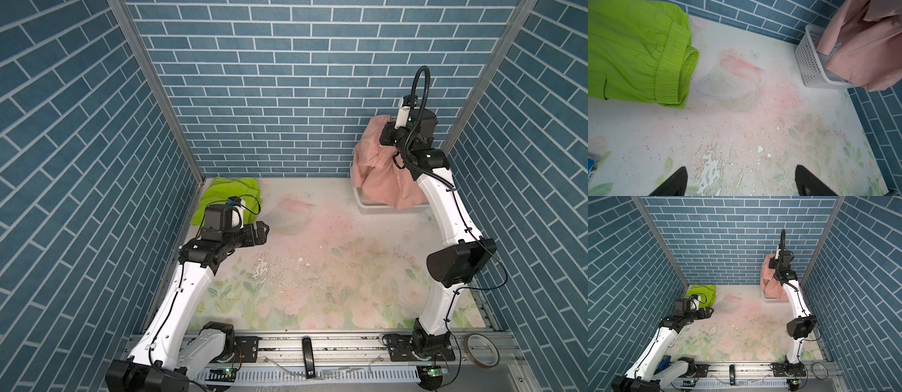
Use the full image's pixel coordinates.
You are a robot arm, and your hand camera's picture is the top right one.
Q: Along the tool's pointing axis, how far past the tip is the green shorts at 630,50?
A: Roughly 20.8 cm.
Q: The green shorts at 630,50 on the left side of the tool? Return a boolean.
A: True
